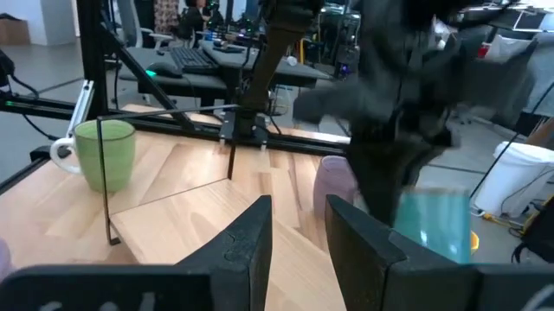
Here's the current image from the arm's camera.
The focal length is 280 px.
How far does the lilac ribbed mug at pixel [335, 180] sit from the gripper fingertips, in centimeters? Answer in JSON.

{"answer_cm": 38.4}

